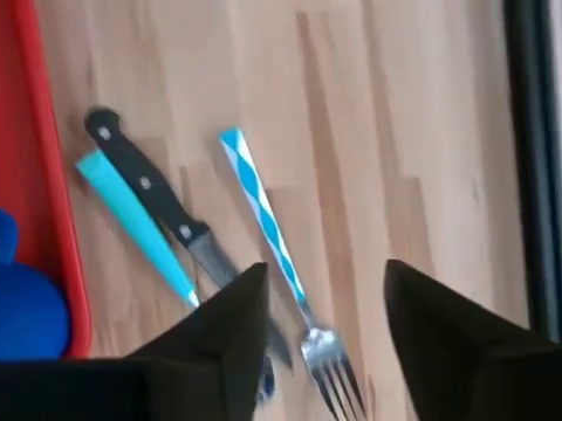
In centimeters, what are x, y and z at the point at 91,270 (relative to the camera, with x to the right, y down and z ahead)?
(-12.5, 4.0, 25.2)

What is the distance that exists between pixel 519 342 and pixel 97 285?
0.25 meters

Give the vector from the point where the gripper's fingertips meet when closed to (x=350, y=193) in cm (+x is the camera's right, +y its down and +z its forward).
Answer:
(3.5, -3.0, 14.9)

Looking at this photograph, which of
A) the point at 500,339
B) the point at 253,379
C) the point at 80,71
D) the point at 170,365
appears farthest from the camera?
the point at 80,71

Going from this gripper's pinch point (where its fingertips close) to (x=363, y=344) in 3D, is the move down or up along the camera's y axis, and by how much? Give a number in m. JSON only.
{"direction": "down", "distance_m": 0.077}

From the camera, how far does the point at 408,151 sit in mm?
257

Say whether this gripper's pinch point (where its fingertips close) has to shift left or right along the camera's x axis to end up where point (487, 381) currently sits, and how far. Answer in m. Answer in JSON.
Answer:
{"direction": "right", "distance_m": 0.019}

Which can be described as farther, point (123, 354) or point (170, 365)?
point (123, 354)

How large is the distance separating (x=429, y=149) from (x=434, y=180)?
0.02 metres

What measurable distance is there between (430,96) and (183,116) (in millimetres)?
166

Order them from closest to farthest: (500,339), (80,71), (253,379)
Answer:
(500,339), (253,379), (80,71)

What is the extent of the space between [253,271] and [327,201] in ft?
0.55

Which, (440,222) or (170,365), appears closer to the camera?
(170,365)

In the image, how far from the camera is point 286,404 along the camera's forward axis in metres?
0.27

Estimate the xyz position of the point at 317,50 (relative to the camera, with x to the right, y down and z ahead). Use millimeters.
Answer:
(24, -105, 249)

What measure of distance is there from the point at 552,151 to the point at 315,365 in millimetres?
218

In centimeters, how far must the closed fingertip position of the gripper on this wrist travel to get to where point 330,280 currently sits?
15.7

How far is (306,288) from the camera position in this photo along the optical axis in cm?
26.1

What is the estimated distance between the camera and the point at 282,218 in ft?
0.84

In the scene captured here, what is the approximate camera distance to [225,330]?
65 mm

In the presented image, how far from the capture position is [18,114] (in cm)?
24.1

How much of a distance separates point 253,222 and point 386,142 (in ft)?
0.35

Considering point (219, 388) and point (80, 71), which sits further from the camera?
point (80, 71)

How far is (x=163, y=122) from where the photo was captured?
9.75 inches

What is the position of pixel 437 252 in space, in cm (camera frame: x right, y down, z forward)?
(11.0, 2.9, 26.4)

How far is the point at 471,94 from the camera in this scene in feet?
0.84

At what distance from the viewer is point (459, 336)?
0.210ft
